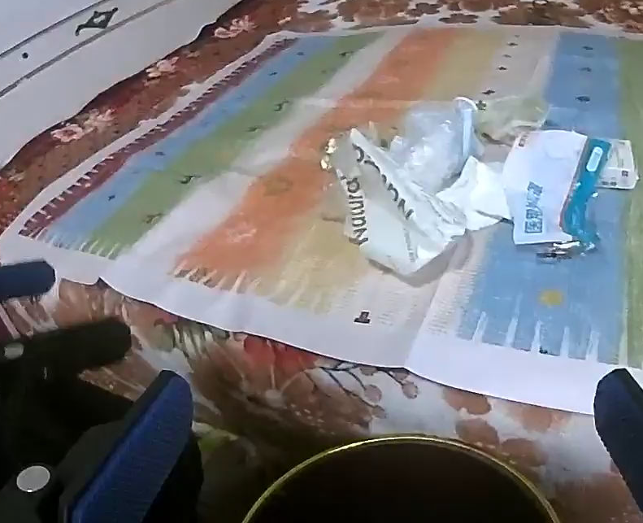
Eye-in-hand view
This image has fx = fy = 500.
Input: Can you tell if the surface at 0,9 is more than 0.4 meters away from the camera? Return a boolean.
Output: True
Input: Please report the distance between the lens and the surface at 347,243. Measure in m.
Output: I'd say 0.478 meters.
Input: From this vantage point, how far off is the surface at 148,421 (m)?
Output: I'd estimate 0.090 meters.
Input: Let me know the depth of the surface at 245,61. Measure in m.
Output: I'd estimate 1.104 meters.
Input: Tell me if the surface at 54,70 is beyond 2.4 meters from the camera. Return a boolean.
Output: False
